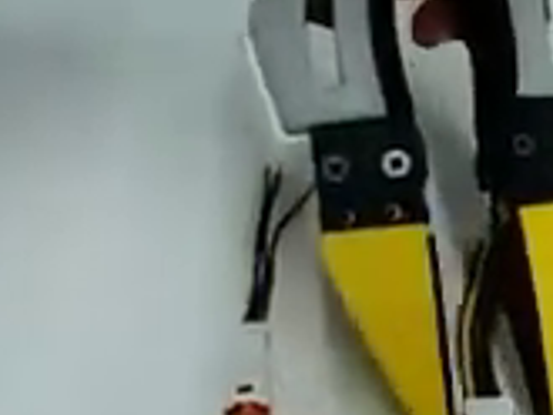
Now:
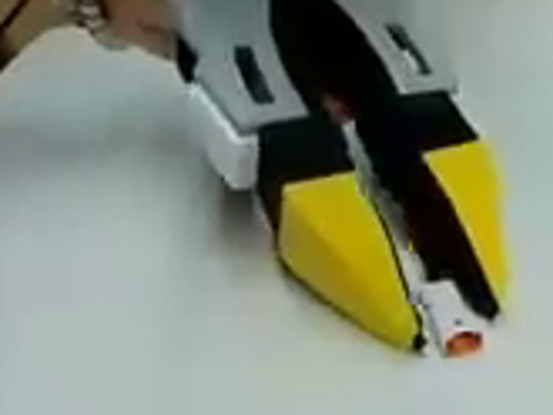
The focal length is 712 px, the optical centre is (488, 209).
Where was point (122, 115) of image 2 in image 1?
[45, 50]
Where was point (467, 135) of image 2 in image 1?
moved
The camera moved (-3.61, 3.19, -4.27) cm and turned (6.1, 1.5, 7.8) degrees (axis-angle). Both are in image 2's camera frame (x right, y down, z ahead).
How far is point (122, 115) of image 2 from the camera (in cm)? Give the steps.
In image 1: (45, 50)
Lens distortion: too large to triangulate
Depth by eye ~ 32.1 cm
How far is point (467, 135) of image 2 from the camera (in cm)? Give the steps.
In image 1: it moved, so can't triangulate
Depth by eye ~ 20.7 cm
